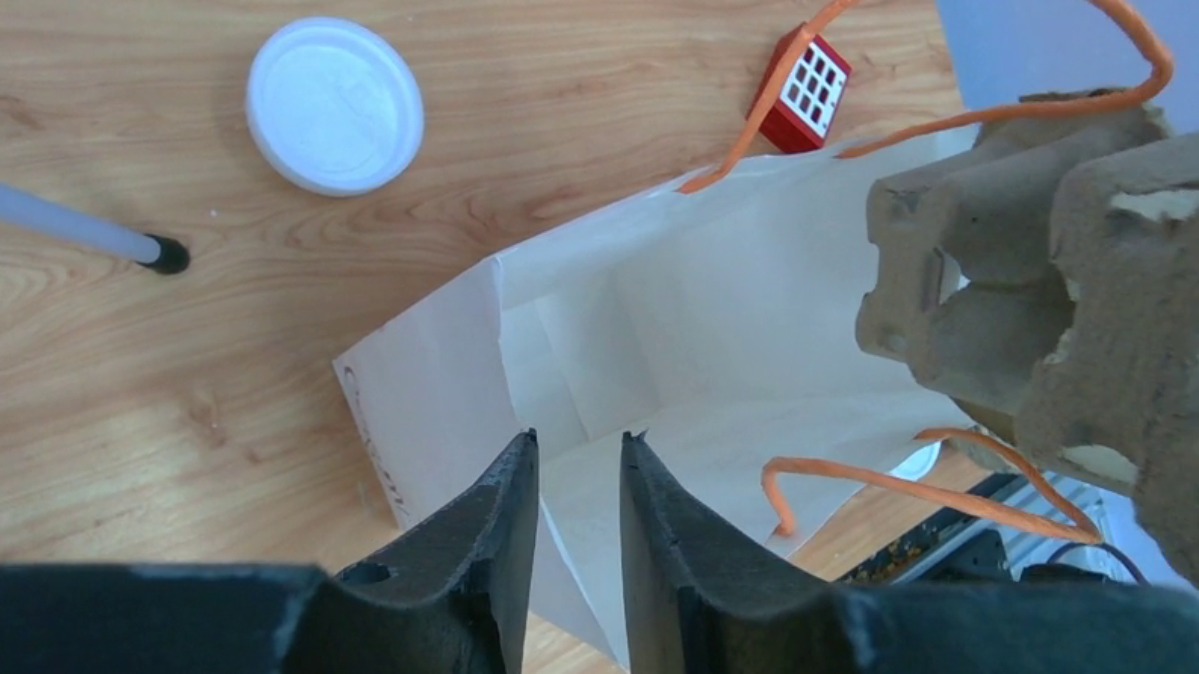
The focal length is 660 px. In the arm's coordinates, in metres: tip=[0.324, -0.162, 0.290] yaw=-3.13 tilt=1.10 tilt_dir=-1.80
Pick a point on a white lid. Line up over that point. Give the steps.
White lid: pixel (334, 97)
Spot straight below the gripper: (387, 458)
Error right in the picture ≈ -0.045 m
Error up in the picture ≈ 0.202 m
Picture right, in the arm's axes = (cos(yaw), sin(yaw)) = (cos(-3.13), sin(-3.13)) = (-1.000, -0.012)
Picture up, in the arm's axes = (-sin(yaw), cos(yaw)) = (0.012, -1.000)
Move = error right · picture right + error up · picture up = -0.045 · (-1.000, -0.012) + 0.202 · (0.012, -1.000) = (0.047, -0.201) m
Goal = tip + move = (0.324, -0.162) + (0.047, -0.201) = (0.371, -0.363) m
Distance to move = √(0.047² + (-0.201)²) = 0.206 m
Lined up to begin with (within 0.02 m)? 0.206 ≥ 0.02, so no
